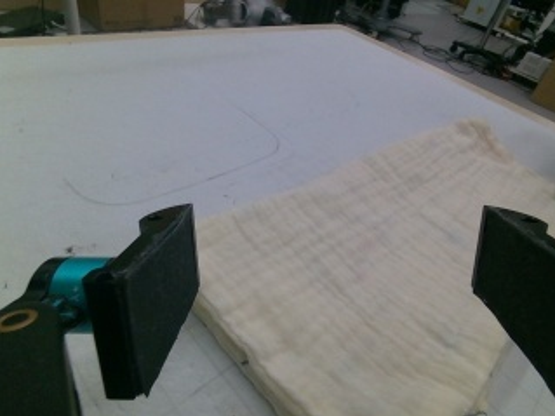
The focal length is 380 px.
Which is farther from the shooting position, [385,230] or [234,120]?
[234,120]

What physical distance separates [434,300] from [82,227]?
0.18 m

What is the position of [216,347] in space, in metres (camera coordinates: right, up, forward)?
(-0.025, -0.057, 0.155)

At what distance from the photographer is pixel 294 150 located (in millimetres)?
284

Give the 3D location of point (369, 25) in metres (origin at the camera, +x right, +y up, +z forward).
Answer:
(0.797, 1.576, 3.206)

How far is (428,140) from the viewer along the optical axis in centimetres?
30.2

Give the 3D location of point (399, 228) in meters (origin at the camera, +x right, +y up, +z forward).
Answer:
(0.077, -0.013, 0.234)

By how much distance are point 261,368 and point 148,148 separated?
0.16 m

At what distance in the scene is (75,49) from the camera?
0.35 m

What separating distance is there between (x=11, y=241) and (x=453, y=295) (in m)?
0.22

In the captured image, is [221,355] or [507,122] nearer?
[221,355]

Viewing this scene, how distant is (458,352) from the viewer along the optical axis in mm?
172

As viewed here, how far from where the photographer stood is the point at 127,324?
6.6 cm

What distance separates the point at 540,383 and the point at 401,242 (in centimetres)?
9.6

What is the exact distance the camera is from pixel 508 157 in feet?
1.03

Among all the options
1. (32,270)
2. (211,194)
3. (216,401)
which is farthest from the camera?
(211,194)

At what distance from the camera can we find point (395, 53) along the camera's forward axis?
550 millimetres

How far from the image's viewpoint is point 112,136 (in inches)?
10.03

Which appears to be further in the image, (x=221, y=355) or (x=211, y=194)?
(x=211, y=194)

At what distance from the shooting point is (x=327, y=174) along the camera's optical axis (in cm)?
26.2

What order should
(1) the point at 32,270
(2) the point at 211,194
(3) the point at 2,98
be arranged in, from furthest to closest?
(3) the point at 2,98 > (2) the point at 211,194 > (1) the point at 32,270

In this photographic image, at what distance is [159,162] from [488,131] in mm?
273

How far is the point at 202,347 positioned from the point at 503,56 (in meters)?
3.75
